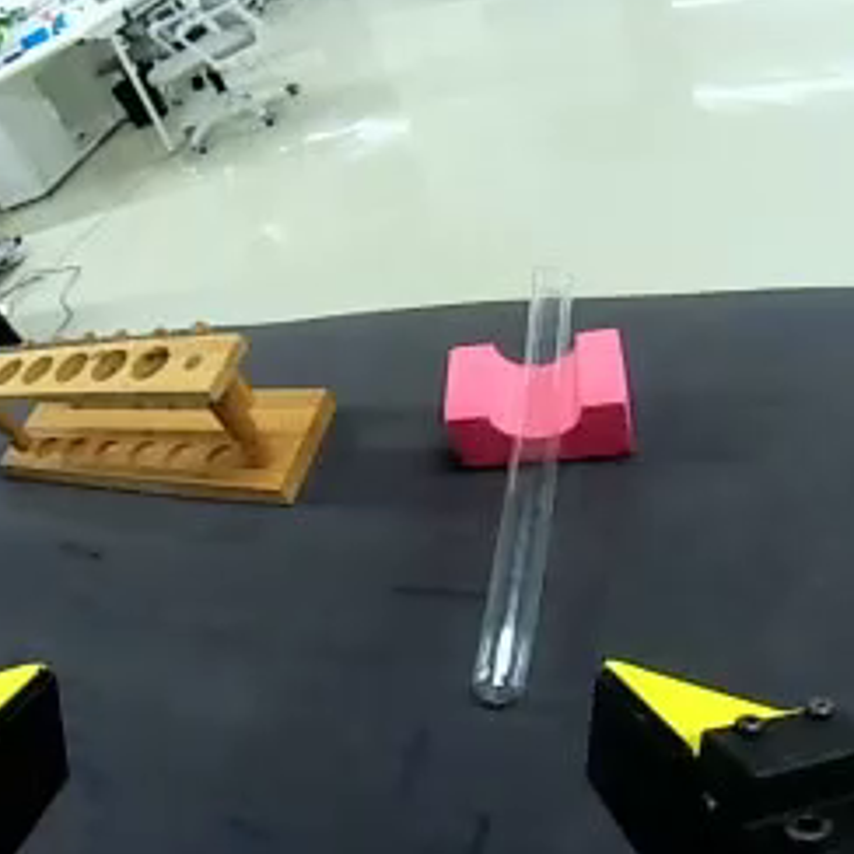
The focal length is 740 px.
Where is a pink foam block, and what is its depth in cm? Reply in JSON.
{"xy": [488, 390], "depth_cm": 32.2}
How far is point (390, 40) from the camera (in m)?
3.373
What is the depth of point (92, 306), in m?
2.488
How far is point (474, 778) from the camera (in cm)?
24.2
